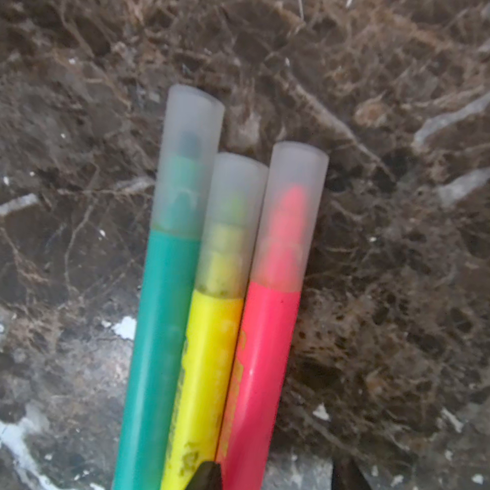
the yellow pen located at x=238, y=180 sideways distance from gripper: Left: 1.1 centimetres.
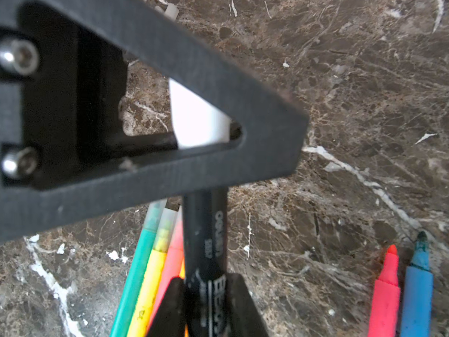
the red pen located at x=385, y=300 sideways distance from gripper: Right: 12.1 centimetres.
